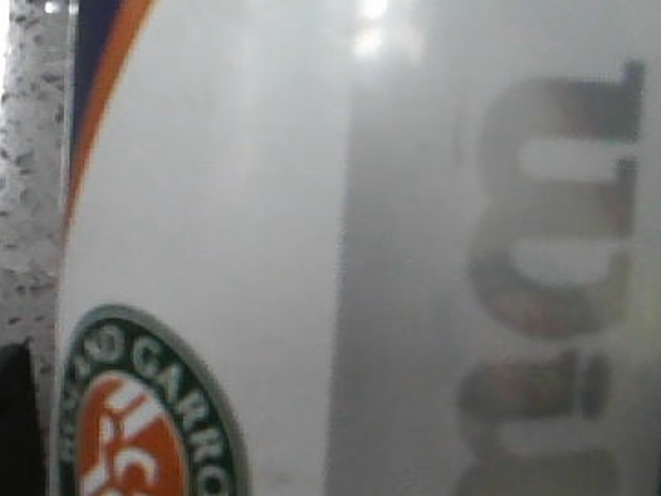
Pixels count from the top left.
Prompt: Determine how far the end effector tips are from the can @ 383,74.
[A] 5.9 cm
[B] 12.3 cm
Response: [A]

